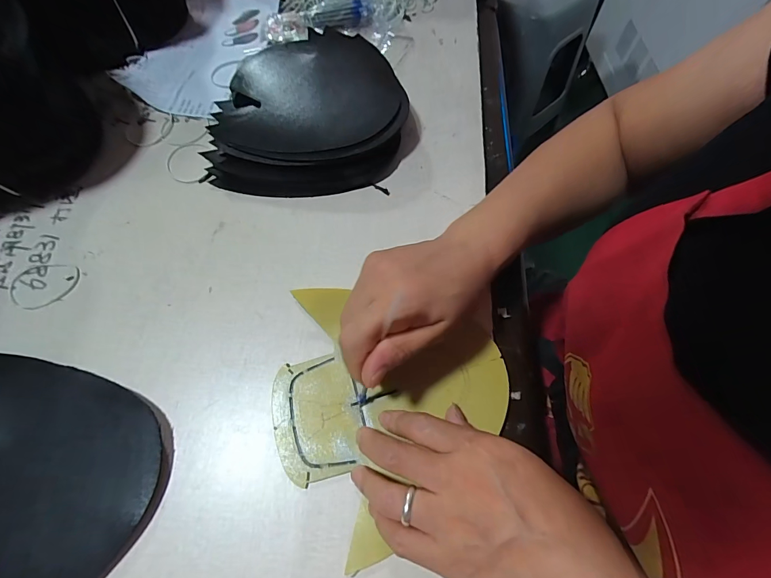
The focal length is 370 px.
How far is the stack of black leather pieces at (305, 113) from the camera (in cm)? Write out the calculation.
Endpoints: (212, 114), (408, 114)
True size ≈ 21.4 cm
Apparent size = 408 - 212 = 196 px
Distance from the camera = focal length × true size / apparent size = 370 × 21.4 / 196 = 40.4 cm
